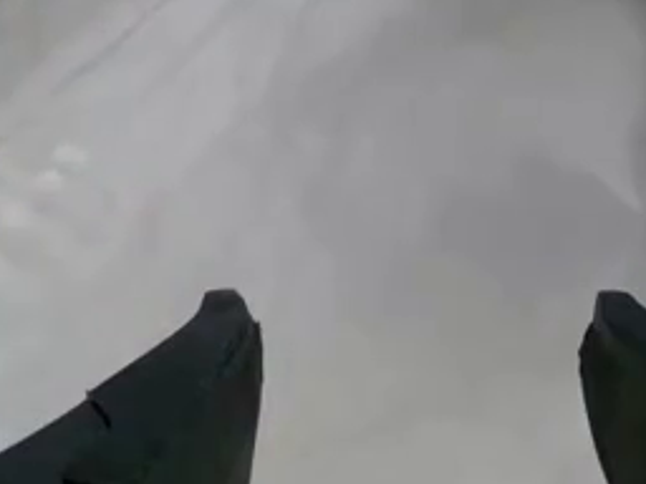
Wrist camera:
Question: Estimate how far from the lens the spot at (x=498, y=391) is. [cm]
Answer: 35.7 cm

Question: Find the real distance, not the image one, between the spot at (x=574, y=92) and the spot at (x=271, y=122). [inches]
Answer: 8.4 in

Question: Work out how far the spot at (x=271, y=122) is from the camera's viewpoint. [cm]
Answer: 35.8 cm

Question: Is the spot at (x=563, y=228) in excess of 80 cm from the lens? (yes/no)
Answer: no

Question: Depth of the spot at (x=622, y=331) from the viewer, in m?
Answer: 0.092 m

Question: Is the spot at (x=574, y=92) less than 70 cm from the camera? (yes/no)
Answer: yes

